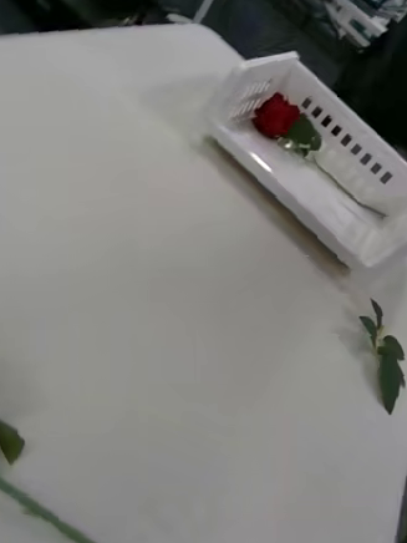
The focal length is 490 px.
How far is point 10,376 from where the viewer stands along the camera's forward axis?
36.6cm

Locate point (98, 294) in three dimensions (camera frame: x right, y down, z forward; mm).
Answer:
(-98, 21, 457)

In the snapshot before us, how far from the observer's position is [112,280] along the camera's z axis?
0.476 m

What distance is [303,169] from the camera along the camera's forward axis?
2.827 ft

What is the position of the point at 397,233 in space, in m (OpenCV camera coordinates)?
(0.310, -0.061, 0.783)

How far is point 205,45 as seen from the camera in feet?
3.243

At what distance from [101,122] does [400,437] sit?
0.531 m

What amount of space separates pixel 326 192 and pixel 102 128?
1.390 feet

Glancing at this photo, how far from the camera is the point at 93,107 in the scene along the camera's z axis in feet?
2.077

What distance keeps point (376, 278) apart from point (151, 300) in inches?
14.54

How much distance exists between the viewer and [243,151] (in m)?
0.711

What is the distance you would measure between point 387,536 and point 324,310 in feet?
0.869

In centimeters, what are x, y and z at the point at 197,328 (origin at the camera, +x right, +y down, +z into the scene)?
(-0.6, 5.7, 50.1)

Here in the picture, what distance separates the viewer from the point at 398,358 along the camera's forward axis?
666mm

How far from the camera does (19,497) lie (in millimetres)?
322

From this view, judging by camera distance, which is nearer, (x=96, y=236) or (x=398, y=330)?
(x=96, y=236)

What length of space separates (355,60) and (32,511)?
1986 millimetres

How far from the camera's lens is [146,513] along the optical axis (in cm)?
36.2

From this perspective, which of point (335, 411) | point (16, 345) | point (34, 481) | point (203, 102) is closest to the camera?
point (34, 481)

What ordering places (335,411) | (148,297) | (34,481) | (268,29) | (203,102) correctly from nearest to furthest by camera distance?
(34,481)
(148,297)
(335,411)
(203,102)
(268,29)

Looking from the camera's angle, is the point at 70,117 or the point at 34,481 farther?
the point at 70,117

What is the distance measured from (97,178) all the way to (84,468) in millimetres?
321

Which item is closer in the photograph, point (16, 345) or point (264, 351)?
point (16, 345)
